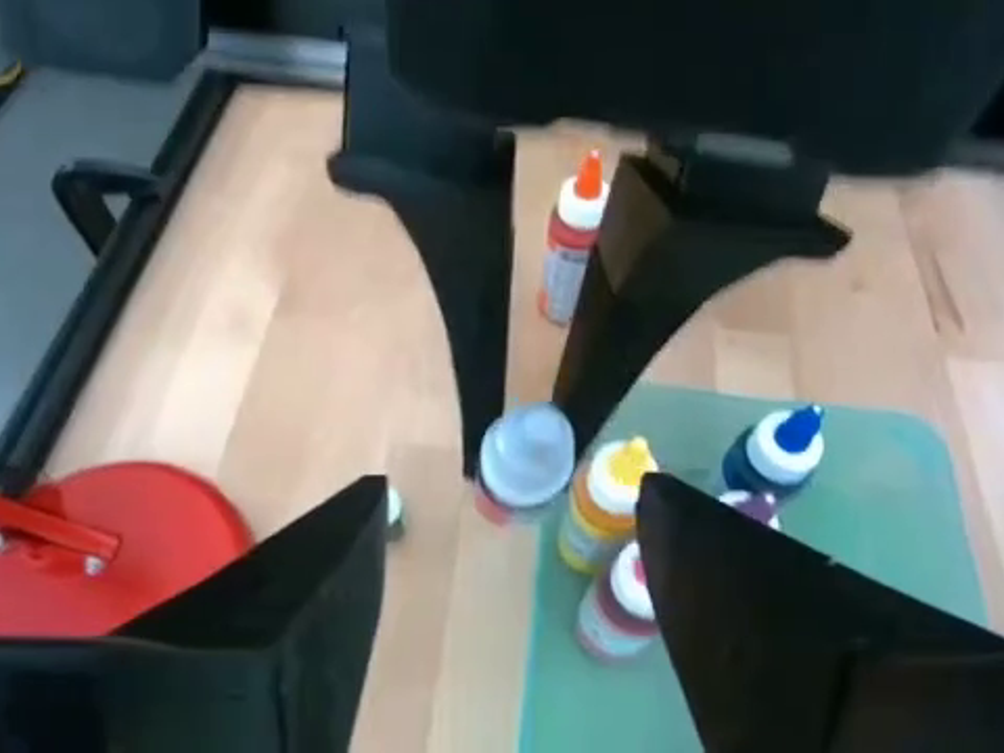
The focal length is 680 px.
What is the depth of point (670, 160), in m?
0.120
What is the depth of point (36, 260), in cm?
165.6
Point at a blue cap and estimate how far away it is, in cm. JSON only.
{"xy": [802, 425], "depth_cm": 27.1}
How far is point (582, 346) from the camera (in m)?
0.137
